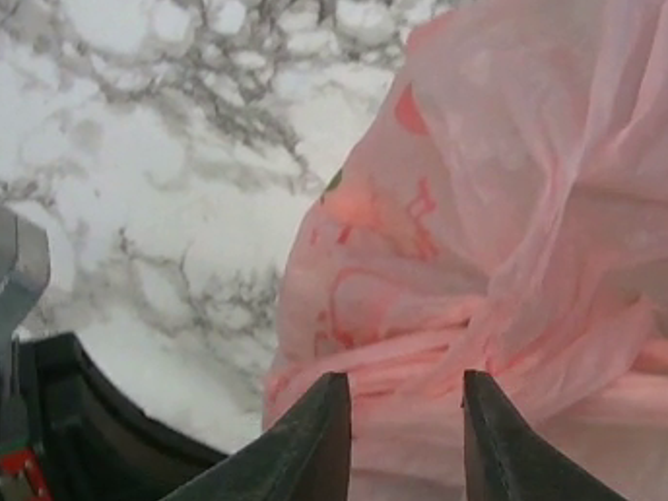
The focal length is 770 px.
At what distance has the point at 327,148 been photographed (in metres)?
0.419

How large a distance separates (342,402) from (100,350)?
393 mm

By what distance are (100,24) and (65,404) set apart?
35.1 centimetres

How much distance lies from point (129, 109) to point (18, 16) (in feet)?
0.422

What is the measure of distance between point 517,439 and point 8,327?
148 mm

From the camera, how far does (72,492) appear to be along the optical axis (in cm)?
22.8

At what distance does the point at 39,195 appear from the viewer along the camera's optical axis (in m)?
0.533

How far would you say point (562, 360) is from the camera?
205 millimetres

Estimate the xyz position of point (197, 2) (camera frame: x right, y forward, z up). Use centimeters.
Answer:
(-8.0, 47.6, 14.7)

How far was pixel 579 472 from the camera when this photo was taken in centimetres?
8.8

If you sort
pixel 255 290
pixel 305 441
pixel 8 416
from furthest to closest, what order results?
pixel 255 290 > pixel 8 416 > pixel 305 441

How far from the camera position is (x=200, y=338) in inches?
17.87

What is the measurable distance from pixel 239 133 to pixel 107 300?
137 mm

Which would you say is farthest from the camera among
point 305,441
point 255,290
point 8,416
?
point 255,290

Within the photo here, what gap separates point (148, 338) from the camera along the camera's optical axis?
47.4 cm

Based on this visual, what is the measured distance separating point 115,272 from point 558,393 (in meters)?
0.350

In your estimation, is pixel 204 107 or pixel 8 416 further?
pixel 204 107

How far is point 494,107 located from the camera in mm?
215

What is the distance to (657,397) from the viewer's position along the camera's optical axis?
20.0 centimetres

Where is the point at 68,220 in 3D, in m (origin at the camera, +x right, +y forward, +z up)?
(-0.168, 0.517, 0.019)

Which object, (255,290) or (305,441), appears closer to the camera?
(305,441)

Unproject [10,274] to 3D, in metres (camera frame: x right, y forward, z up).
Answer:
(-0.078, 0.197, -0.006)
